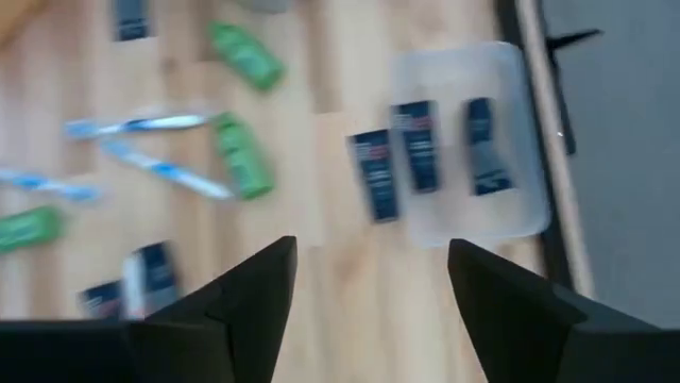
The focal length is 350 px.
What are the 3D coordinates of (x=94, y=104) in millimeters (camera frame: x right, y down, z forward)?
(-298, -106, 411)

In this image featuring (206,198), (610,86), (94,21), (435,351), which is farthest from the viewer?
(610,86)

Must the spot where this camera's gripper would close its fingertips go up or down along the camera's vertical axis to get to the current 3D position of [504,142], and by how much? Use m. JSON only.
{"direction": "up", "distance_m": 0.071}

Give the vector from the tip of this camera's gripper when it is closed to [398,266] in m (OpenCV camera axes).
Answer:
(0.052, 0.061, 0.264)

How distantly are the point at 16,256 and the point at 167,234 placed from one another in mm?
180

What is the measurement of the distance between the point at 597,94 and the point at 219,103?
1.235m

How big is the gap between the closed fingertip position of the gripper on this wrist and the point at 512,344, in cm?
4.7

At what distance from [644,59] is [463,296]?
1.482 metres

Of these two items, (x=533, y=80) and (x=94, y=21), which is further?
(x=94, y=21)

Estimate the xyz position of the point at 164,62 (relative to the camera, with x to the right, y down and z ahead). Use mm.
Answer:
(-214, -158, 413)

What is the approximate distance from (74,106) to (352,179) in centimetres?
34.6

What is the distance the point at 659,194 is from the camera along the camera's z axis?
3.528 feet

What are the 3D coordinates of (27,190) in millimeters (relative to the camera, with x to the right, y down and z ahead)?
(-371, -3, 403)

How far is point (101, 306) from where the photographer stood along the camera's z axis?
381mm

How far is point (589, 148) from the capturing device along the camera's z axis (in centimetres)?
110.1

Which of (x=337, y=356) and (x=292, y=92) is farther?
(x=292, y=92)

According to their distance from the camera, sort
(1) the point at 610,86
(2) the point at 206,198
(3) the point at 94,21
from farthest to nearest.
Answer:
(1) the point at 610,86
(3) the point at 94,21
(2) the point at 206,198

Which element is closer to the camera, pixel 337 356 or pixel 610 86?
pixel 337 356

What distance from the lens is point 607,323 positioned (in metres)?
0.057

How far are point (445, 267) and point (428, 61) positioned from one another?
0.765 feet

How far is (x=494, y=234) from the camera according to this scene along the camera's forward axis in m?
0.370

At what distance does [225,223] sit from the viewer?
388 millimetres

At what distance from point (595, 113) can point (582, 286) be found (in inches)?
40.16

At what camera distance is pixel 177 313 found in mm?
60

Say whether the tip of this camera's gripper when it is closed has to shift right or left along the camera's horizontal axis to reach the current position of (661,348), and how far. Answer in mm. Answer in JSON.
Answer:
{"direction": "right", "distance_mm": 29}

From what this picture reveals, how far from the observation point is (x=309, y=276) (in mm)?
377

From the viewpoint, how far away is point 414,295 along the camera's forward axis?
14.53 inches
